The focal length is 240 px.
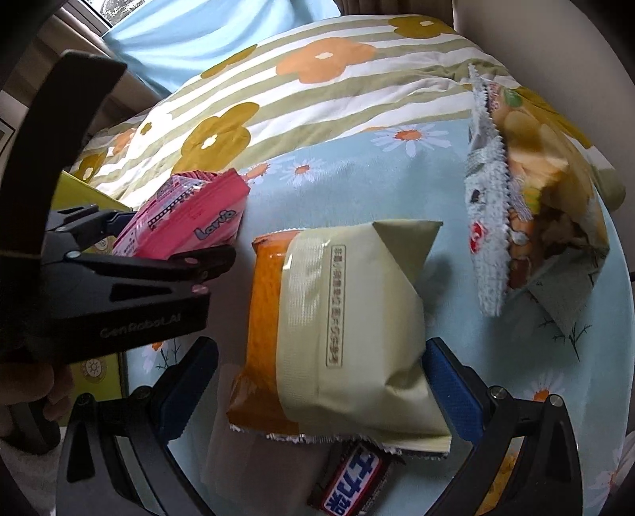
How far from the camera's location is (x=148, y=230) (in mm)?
107

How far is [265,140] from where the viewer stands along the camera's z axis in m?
0.462

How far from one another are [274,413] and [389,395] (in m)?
0.052

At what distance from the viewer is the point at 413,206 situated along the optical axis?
14.1cm

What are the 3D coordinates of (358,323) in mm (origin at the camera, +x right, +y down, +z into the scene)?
(13, 17, 78)

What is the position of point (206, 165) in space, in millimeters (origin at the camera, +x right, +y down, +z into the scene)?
(-266, -257, 501)

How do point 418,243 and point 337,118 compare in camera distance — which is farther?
point 337,118

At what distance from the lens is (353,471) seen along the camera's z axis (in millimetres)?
95

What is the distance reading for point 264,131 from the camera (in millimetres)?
472

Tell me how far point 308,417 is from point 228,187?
104 mm

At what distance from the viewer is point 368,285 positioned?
8.3cm

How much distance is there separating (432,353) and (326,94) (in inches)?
22.56

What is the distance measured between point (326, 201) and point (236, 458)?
0.554 feet

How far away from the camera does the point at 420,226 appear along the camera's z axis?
105mm

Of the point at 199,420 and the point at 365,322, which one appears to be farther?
the point at 199,420

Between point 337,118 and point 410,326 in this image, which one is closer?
point 410,326

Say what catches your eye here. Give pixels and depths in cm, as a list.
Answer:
- striped flower quilt [318,87]: 46.4 cm
- daisy cloth [377,179]: 15.4 cm
- flat pale packet [262,468]: 9.5 cm

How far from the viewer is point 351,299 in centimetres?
8.2
